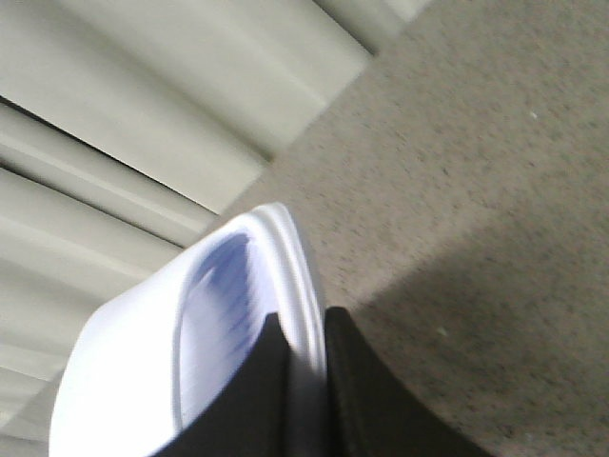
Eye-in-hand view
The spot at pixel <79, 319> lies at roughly 27 in from the camera.
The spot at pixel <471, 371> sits 10 in from the camera.
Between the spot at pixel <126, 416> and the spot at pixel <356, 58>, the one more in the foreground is the spot at pixel <126, 416>.
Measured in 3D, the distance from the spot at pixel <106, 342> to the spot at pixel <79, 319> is 23 in.
